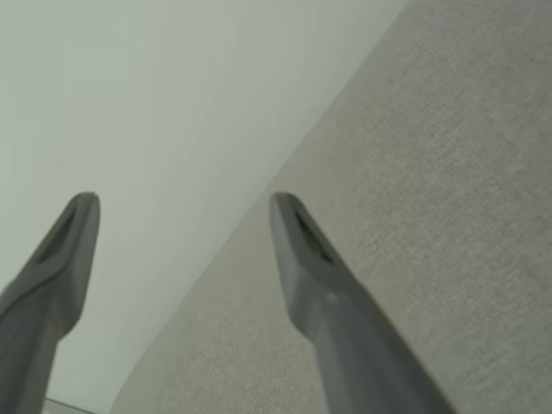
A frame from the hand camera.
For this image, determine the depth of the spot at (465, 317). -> Relative to the camera, the spot at (465, 317) sits at a depth of 21.4 cm.
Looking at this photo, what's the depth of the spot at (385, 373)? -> The estimated depth of the spot at (385, 373) from the camera is 7.0 cm.
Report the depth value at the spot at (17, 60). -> The spot at (17, 60) sits 53.8 cm from the camera.
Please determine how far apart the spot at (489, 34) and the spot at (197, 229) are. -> A straight line from the spot at (489, 34) to the spot at (197, 229) would be 54.7 cm long.
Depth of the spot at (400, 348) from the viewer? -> From where the picture was taken, the spot at (400, 348) is about 7.4 cm away.
